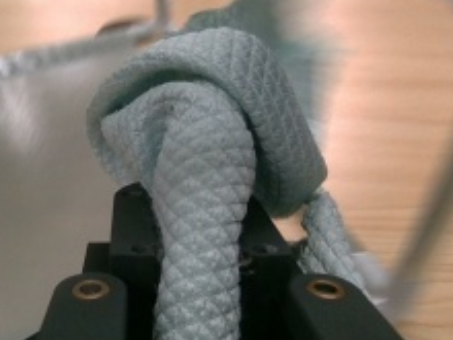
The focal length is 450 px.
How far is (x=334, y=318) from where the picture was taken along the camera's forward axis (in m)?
0.07

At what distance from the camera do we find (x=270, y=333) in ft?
0.26

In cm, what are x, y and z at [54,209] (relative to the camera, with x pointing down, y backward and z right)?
(1.9, -21.0, -8.4)

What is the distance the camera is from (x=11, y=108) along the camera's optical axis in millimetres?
272

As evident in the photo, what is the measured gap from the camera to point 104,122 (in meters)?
0.10

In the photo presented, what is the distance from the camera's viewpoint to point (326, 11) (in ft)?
1.27

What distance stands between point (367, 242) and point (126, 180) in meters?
0.14

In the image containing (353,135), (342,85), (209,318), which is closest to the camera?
(209,318)

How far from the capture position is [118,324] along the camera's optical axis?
0.06m

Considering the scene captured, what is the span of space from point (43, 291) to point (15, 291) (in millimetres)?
12

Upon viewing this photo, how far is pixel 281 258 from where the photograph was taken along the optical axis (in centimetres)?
7.9

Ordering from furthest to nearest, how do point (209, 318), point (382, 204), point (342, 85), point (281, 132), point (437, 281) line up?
point (342, 85) → point (382, 204) → point (437, 281) → point (281, 132) → point (209, 318)

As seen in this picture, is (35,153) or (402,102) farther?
(402,102)

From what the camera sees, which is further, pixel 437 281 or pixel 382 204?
pixel 382 204

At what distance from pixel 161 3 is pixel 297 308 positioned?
14.60 inches

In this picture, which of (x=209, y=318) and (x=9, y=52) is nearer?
(x=209, y=318)

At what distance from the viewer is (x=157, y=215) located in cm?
8.5

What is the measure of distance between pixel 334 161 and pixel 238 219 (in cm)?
17.1

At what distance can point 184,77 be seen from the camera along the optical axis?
3.55 inches

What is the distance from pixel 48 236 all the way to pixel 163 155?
5.34 inches

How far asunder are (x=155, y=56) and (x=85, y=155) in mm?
164

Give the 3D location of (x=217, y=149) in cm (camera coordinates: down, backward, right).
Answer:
(-0.4, -8.4, -0.2)

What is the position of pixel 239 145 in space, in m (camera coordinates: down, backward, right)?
(-0.005, -0.086, 0.002)
